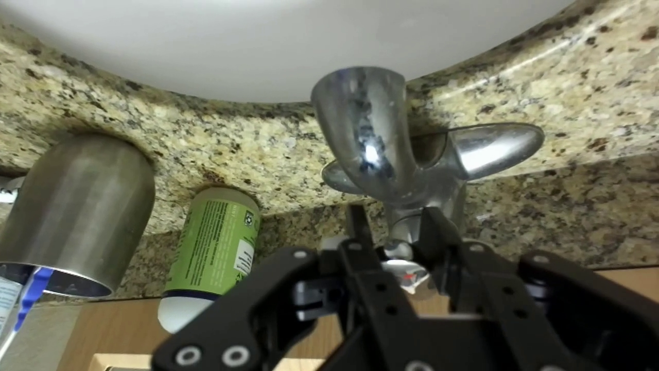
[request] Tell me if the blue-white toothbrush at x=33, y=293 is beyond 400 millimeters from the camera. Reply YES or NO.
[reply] NO
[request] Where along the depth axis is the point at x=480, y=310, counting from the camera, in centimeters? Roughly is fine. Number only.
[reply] 10
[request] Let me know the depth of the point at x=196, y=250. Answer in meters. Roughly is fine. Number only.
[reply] 0.31
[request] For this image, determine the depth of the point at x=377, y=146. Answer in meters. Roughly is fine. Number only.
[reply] 0.17
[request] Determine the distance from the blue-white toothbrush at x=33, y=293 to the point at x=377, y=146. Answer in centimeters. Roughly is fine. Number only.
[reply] 27
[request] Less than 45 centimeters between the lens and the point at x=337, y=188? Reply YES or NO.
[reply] YES
